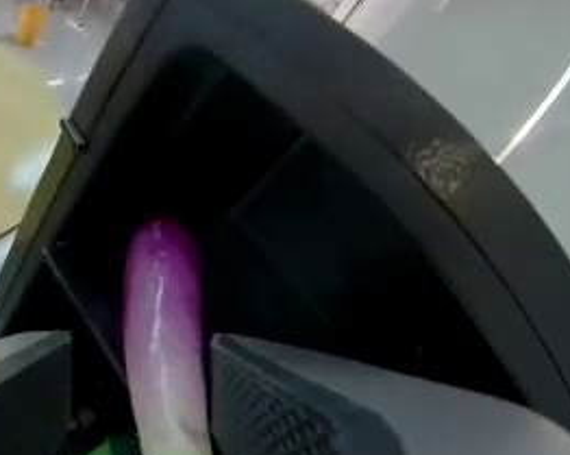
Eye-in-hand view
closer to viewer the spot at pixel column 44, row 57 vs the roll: No roll in view
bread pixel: Not found
purple eggplant in frame: Yes
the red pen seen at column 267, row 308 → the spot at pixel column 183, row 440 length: Red pen not visible
